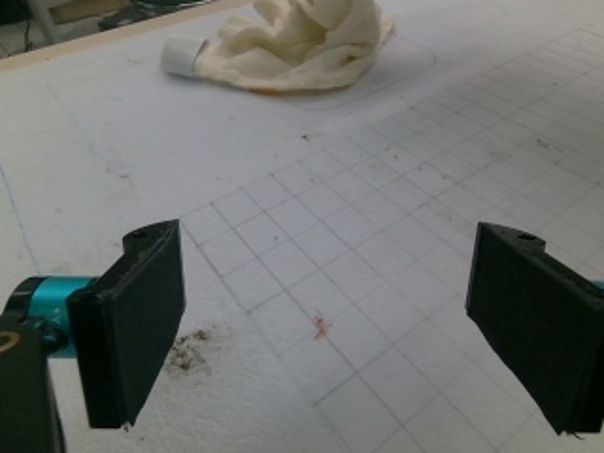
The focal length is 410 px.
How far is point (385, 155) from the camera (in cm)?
25.2
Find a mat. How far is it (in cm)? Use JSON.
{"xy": [378, 216], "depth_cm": 21.4}
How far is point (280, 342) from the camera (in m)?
0.163
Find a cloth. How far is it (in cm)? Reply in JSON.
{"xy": [302, 42], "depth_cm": 31.7}
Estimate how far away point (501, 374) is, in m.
0.151
